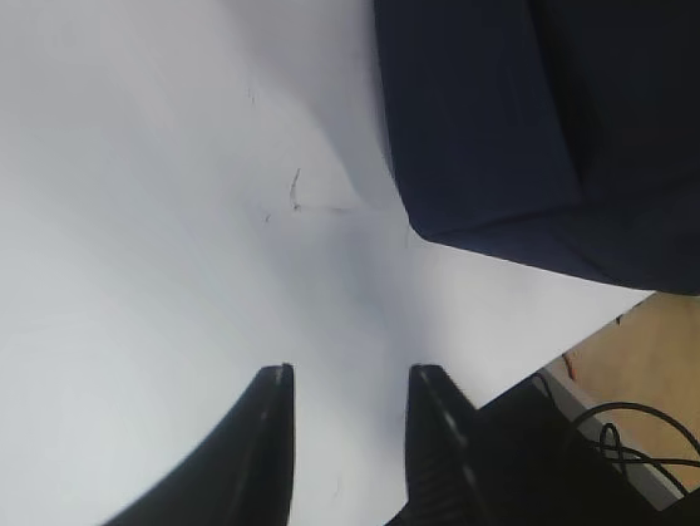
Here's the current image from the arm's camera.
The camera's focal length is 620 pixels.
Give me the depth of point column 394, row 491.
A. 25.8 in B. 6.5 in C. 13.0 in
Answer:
C.
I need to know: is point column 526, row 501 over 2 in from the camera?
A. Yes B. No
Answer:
A.
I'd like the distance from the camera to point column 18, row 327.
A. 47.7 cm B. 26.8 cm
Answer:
B.
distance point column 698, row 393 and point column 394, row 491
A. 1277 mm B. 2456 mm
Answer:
A.
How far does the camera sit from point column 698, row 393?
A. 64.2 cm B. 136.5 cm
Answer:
B.
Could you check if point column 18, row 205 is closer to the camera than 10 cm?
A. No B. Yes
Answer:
A.
